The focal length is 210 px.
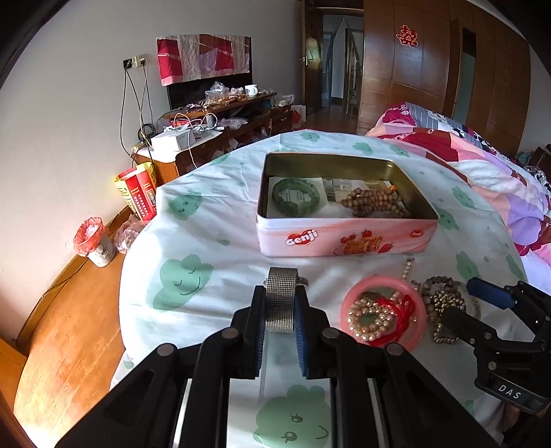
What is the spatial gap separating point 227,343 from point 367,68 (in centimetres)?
323.3

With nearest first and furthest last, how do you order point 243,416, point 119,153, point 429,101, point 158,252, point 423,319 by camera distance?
1. point 243,416
2. point 423,319
3. point 158,252
4. point 119,153
5. point 429,101

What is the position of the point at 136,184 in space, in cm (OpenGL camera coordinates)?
(-79.9, 29.8, -97.9)

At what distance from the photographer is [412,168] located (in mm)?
350

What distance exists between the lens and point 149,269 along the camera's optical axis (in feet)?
0.580

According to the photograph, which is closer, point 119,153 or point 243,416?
point 243,416

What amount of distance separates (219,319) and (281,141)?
369mm

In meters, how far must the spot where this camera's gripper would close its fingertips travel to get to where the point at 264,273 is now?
0.059

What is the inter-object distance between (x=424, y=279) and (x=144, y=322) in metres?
0.271

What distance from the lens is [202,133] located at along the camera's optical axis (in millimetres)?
1066

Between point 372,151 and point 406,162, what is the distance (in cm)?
7.7

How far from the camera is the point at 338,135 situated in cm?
44.7

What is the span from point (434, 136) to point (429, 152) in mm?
253

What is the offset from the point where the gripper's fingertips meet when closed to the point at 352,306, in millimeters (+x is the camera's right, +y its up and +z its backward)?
(61, -21, -26)

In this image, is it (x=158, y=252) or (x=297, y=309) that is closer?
(x=297, y=309)

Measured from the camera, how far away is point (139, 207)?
1.048 metres

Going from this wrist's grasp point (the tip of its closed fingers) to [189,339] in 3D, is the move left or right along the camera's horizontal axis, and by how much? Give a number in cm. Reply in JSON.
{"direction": "left", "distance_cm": 6.6}

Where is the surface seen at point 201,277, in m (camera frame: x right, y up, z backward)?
(-0.067, -0.035, -0.176)

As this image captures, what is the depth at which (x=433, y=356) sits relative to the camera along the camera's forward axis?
12.1 cm

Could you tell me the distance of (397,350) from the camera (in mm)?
63

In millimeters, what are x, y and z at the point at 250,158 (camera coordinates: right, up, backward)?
(-48, 138, -352)

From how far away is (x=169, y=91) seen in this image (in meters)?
0.961

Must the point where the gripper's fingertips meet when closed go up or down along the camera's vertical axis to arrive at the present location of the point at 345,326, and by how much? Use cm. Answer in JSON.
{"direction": "down", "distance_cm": 3.2}

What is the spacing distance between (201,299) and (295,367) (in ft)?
0.297

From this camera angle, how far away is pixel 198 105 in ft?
3.716

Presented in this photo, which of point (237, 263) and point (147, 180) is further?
point (147, 180)

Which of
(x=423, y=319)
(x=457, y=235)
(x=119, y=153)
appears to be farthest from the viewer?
(x=119, y=153)
